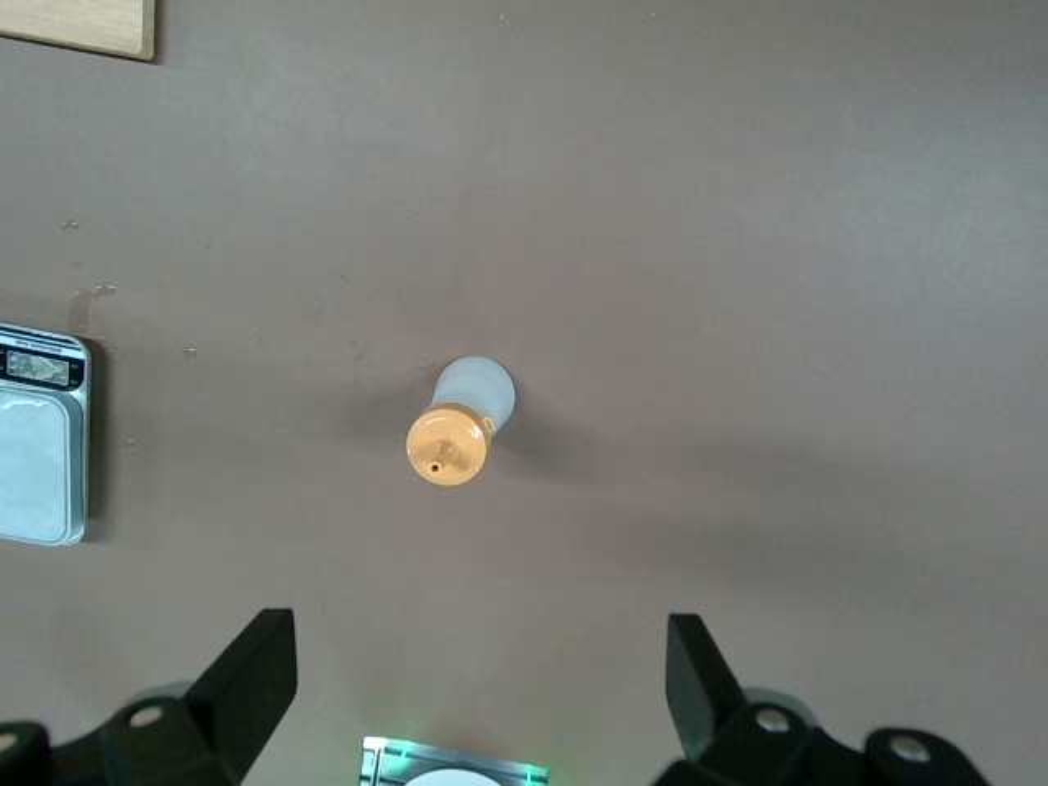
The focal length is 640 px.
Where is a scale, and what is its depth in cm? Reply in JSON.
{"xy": [45, 367], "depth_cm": 55.8}
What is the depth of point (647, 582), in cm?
60.2
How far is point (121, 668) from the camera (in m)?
0.651
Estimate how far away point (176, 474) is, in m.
0.598
